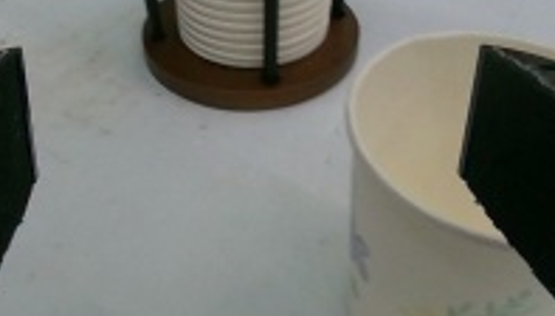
* **range offset the spot at pixel (195, 40) behind the spot at pixel (381, 193):** 140 mm
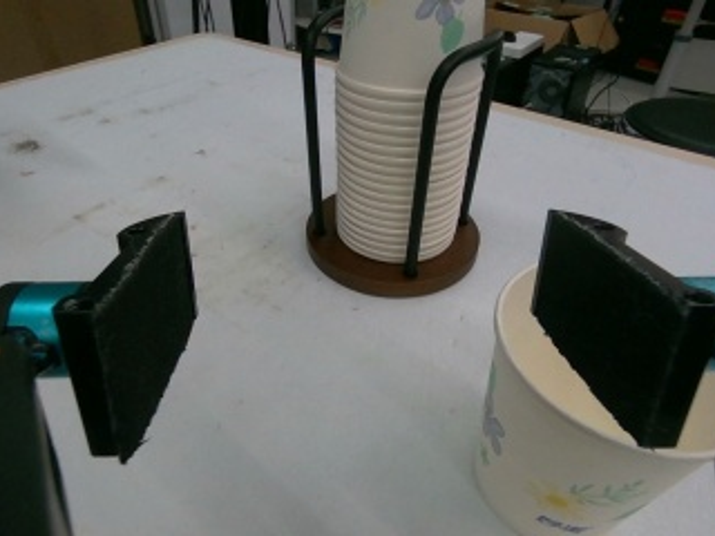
* **range offset the spot at pixel (293, 168) behind the spot at pixel (555, 403):** 259 mm
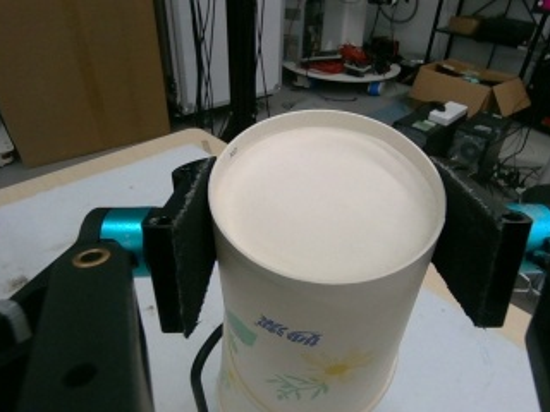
* **range offset the spot at pixel (411, 64) behind the spot at pixel (317, 160):** 3107 mm
